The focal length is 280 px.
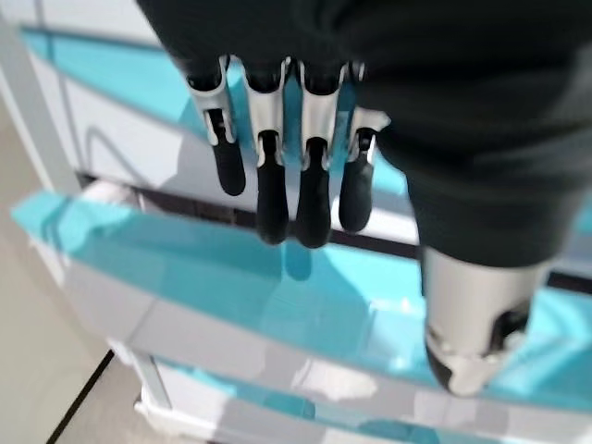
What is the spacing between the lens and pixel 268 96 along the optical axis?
10.1cm

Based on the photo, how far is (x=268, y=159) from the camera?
0.110 m

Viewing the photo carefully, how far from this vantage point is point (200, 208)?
0.188 m

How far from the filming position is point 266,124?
4.24 inches

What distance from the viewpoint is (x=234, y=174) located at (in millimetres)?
122

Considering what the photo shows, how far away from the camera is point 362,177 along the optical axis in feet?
0.364

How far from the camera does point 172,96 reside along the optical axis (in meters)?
0.117
